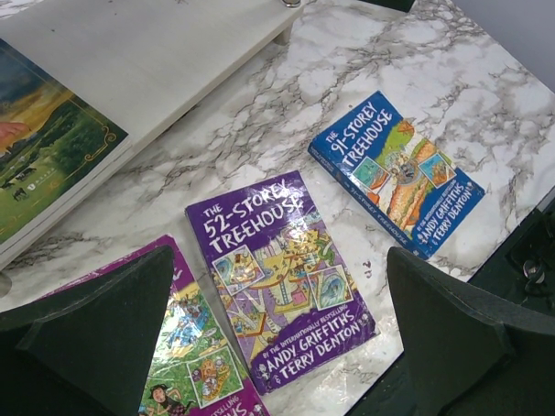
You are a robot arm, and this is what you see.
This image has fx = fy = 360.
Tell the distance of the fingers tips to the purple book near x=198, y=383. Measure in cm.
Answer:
Roughly 21.2 centimetres.
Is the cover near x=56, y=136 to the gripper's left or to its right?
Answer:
The answer is left.
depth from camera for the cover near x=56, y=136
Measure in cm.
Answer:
It's roughly 30.0 centimetres from the lens.
